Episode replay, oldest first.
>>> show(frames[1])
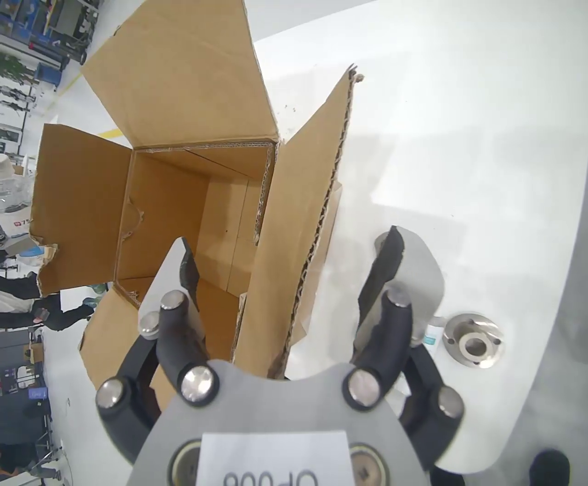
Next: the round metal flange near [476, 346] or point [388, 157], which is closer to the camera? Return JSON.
{"result": "round metal flange near [476, 346]"}
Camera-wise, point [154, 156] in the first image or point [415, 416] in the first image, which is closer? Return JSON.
{"result": "point [415, 416] in the first image"}
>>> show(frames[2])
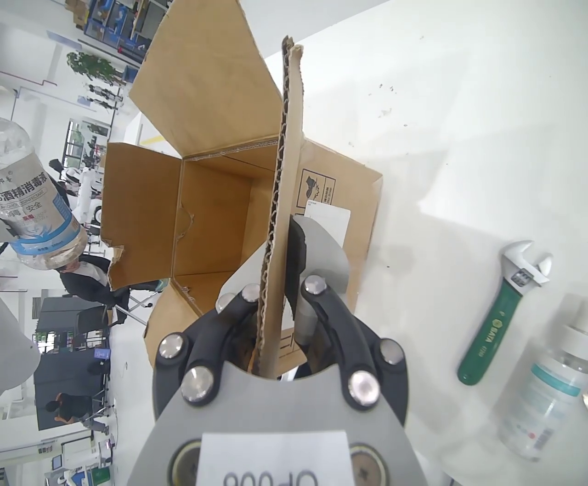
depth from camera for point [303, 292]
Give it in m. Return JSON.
{"result_m": 0.084}
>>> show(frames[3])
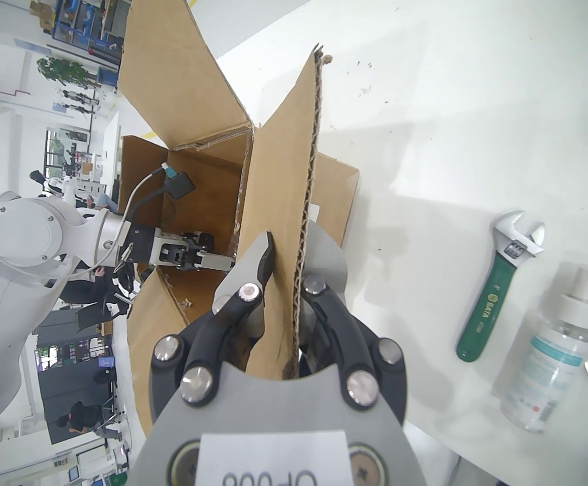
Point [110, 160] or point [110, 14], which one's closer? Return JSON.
{"result": "point [110, 160]"}
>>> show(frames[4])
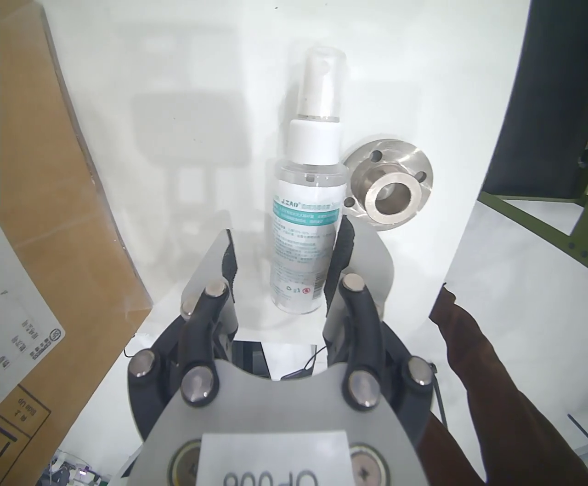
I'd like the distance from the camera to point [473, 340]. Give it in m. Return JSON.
{"result_m": 0.607}
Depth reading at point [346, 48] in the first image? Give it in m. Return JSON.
{"result_m": 0.320}
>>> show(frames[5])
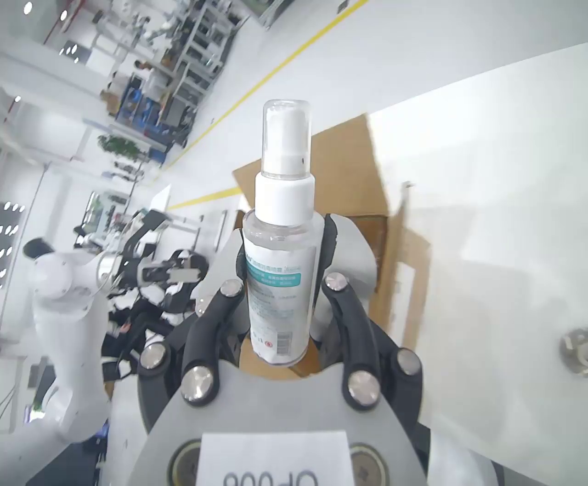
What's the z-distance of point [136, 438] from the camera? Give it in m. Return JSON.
{"result_m": 2.597}
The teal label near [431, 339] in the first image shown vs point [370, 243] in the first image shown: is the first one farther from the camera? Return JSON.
{"result": false}
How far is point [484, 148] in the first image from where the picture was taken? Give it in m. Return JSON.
{"result_m": 0.225}
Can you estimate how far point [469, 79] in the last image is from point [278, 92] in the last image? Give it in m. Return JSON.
{"result_m": 2.305}
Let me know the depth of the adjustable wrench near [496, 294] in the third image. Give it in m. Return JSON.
{"result_m": 0.192}
